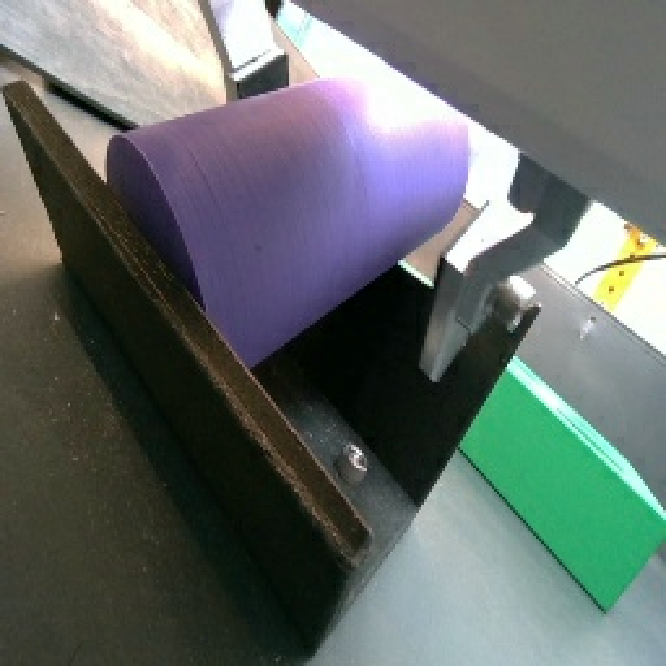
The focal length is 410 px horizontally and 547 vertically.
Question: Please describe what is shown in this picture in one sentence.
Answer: A large purple cylinder is positioned at a black, U-shaped holder on a grey surface, with metallic gripper fingers nearby and a green block to the right.

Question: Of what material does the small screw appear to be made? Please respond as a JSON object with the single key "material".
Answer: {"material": "metal"}

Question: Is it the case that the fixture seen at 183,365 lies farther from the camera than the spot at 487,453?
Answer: Nope

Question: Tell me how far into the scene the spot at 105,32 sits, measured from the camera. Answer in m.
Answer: 0.292 m

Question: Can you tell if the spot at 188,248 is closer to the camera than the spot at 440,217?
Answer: Yep

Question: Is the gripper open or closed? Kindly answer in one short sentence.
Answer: The gripper is open, with its fingers apart.

